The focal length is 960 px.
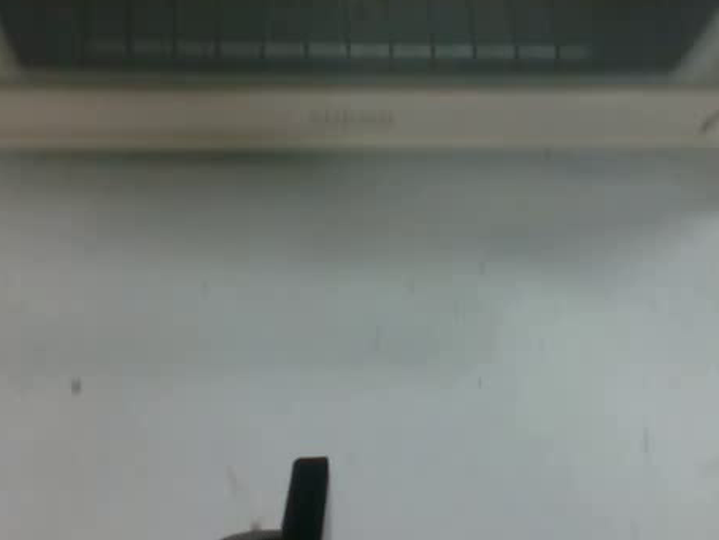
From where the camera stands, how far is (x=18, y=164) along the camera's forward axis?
1.755ft

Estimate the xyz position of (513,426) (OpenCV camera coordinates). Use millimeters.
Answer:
(82, 83, 506)

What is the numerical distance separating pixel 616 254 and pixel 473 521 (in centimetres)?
17.2

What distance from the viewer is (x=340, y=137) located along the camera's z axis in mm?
521

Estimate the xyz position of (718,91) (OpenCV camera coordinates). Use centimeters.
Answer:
(18.7, -9.3, 50.4)

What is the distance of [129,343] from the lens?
50.6 cm

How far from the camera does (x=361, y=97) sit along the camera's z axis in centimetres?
48.8

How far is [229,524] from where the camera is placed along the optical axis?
479 mm

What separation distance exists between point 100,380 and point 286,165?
15.6 centimetres

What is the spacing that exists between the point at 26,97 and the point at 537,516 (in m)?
0.328

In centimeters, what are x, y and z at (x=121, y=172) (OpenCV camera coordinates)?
(-13.1, -5.4, 53.8)

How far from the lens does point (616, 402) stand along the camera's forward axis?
1.688 ft

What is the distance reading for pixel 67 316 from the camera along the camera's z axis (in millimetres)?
509

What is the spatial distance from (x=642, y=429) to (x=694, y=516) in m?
0.051

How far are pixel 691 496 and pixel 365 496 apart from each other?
17.2 centimetres

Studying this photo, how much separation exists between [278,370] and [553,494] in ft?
0.518

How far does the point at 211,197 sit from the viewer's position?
53.7 cm

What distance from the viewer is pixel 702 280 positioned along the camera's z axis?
54.2cm
